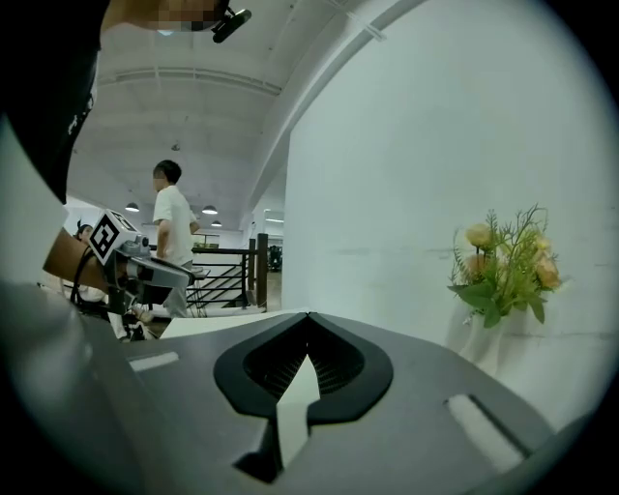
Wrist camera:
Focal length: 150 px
the depth at the spot at pixel (301,379), in centimeters? The spot at pixel (301,379) sits about 26.6 cm away.
Distance of the spot at pixel (242,115) from camera < 400 cm? Yes or no? yes
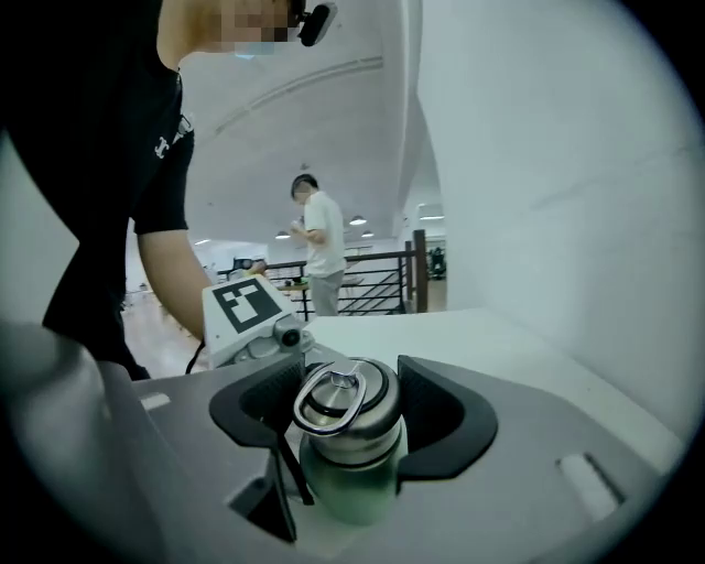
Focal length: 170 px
the depth at the spot at pixel (259,294), in centimeters? The spot at pixel (259,294) sits about 14.9 cm away.
Distance of the spot at pixel (422,332) from camera < 23 cm? Yes or no? no
